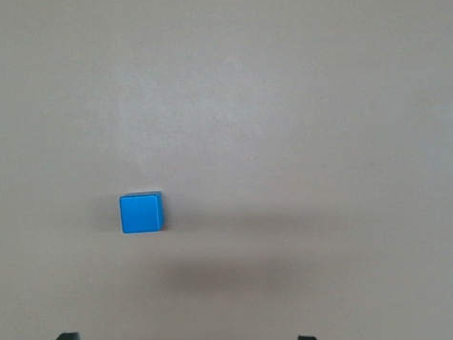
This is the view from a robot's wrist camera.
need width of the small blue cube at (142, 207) 2.2 inches
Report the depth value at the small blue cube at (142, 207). 19.2 inches
